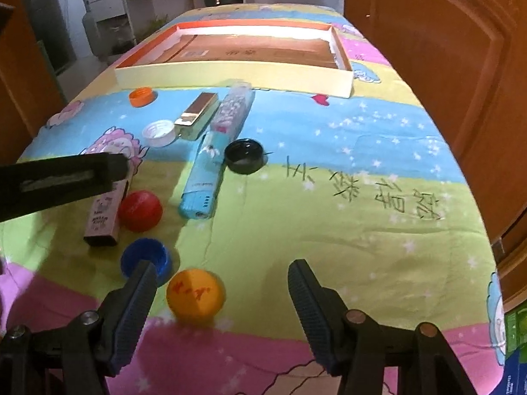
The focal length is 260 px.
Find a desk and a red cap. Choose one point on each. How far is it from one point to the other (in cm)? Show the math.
Desk: pixel (356, 172), depth: about 19.1 cm
Red cap: pixel (139, 210), depth: about 17.5 cm
Difference in the image plane: about 16.5 cm
Depth difference = 19.1 - 17.5 = 1.6 cm
Total distance = sqrt(difference in the image plane^2 + depth difference^2) = sqrt(16.5^2 + 1.6^2) = 16.6 cm
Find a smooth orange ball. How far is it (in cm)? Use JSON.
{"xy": [195, 296], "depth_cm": 13.2}
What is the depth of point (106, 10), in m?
1.426
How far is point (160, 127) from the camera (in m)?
0.236
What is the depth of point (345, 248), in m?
0.153
